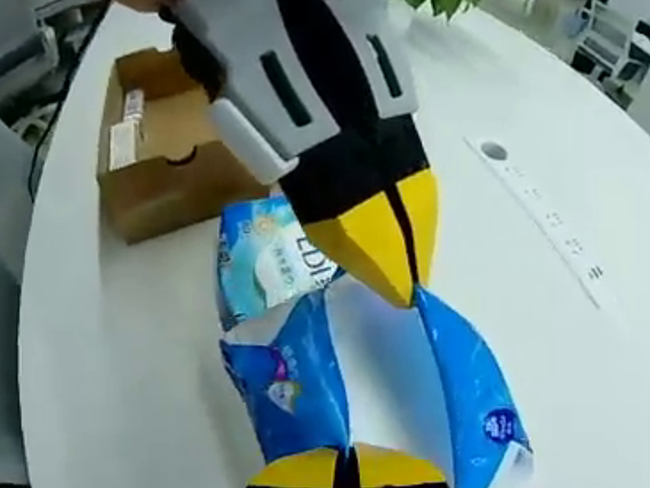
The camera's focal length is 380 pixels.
[request] Please tell me the depth of the blue pack seen at [462, 378] as seen from the camera. (in inches)
[reply] 4.9 in
[request] Give me the range from the camera to the surface at [344, 170]. (in inches)
[reply] 4.5 in
[request] Please tell me the depth of the surface at [563, 31] as seen from the camera. (in inches)
[reply] 126.5 in
[request] how far apart the blue pack seen at [462, 378] and the surface at [155, 230]
(in inches)
[reply] 12.2 in
[request] Determine whether the surface at [75, 182] is positioned at a distance of less than 7 in from the camera. Return a boolean.
[reply] false
[request] What's the distance to the surface at [463, 241] from the camera position, in inches?
[reply] 14.2 in
[request] depth from camera for the surface at [533, 478]
(in inches)
[reply] 8.5 in
[request] Please tell me the depth of the surface at [155, 230] as seen from the camera. (in inches)
[reply] 13.4 in
